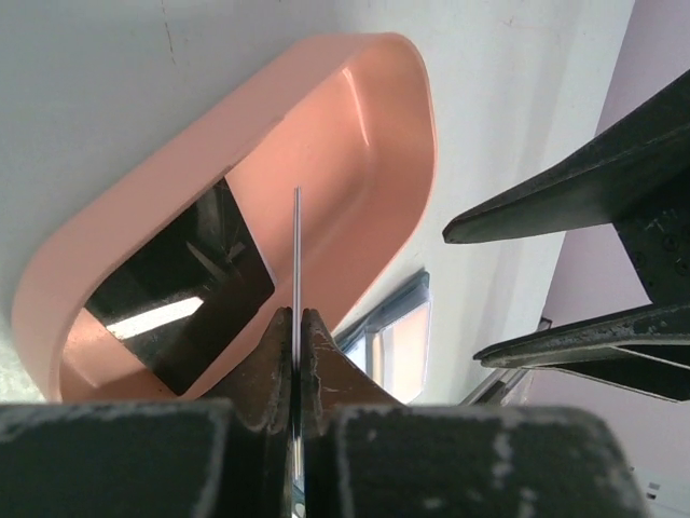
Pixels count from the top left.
What's the camera's distance to the pink tray at (383, 118)? 0.229m
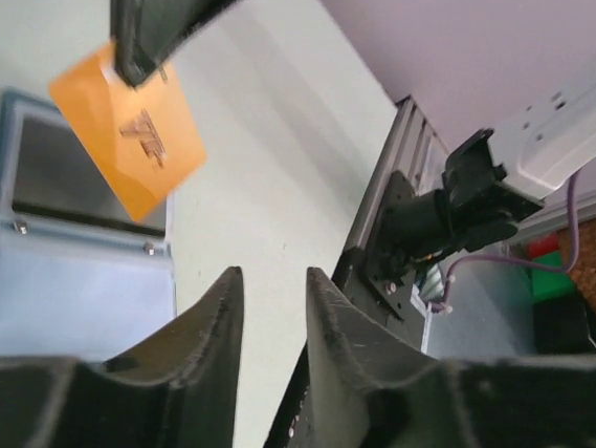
What's the camera's distance to the dark grey inner pocket at (79, 174)? 0.242m
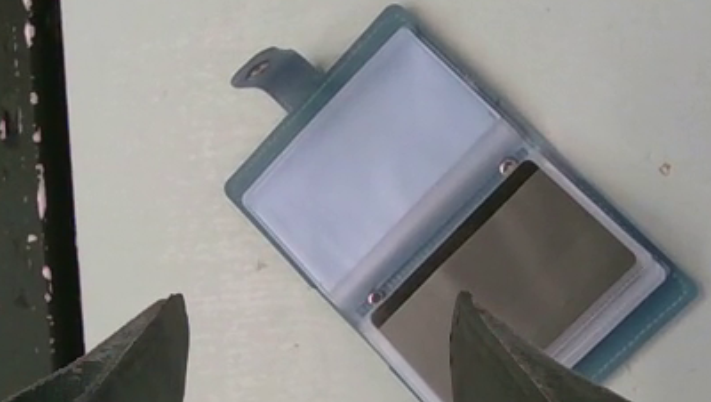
What's the camera's distance to the holder at (383, 152)? 0.301m
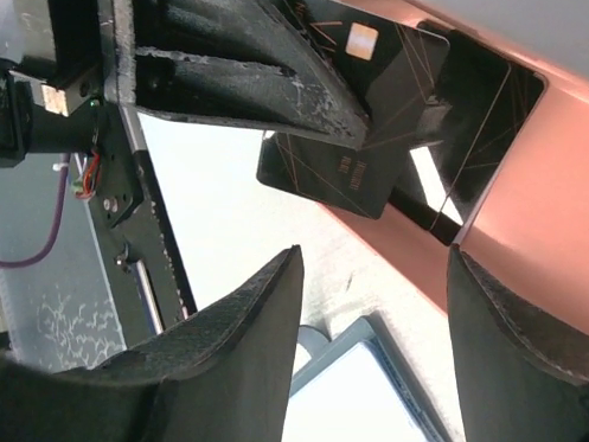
What's the camera's distance to the black card at (328, 159)? 0.198m
